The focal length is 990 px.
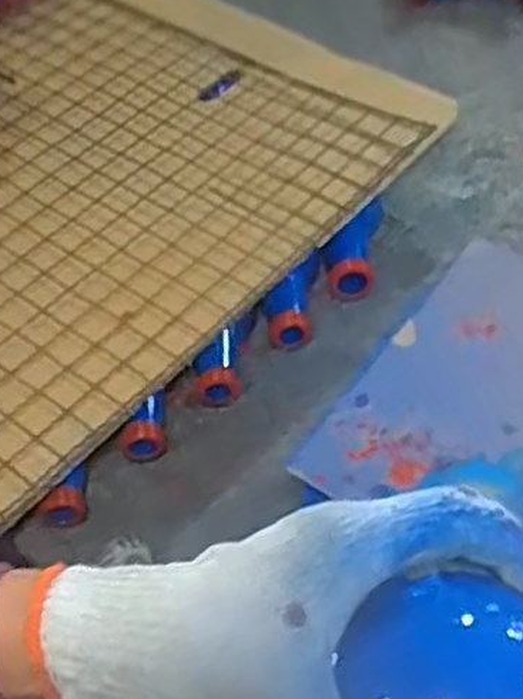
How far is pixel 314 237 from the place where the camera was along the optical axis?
0.962 metres

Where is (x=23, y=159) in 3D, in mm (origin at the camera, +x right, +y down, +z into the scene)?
(-252, -201, 1048)

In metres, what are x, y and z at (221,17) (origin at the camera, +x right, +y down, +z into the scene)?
(-0.047, -0.389, 1.177)

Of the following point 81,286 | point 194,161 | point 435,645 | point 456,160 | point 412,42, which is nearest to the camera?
point 435,645

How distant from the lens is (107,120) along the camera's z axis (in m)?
1.067

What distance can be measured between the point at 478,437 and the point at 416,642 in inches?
14.04

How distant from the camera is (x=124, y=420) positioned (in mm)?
851

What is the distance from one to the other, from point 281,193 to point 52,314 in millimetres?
262

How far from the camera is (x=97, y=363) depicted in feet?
2.840

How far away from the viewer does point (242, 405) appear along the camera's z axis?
38.93 inches

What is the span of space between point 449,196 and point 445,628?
0.889m

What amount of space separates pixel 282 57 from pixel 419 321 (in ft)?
1.817

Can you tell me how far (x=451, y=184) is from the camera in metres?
1.147

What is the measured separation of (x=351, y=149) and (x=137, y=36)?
12.37 inches

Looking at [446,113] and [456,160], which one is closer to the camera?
[446,113]

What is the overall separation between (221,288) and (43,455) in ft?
0.758

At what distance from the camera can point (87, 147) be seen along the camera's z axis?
3.420 ft

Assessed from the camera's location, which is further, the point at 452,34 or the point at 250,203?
the point at 452,34

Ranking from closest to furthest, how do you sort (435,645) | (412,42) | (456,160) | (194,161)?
1. (435,645)
2. (194,161)
3. (456,160)
4. (412,42)

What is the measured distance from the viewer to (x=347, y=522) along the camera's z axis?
0.309 meters

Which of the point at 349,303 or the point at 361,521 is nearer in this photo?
the point at 361,521

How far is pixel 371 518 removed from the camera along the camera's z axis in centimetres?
30.8

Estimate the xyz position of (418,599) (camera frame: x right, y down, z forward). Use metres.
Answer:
(0.048, 0.077, 0.304)
